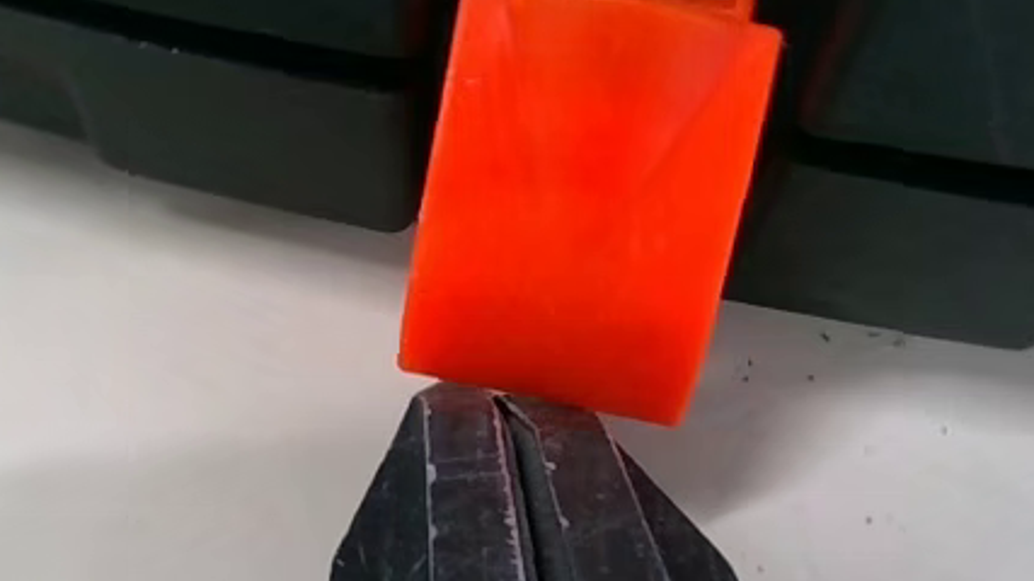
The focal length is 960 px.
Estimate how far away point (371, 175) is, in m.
0.10
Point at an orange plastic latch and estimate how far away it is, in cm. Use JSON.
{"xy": [601, 114], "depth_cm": 7.8}
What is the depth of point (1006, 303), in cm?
9.7
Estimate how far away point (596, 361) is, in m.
0.09
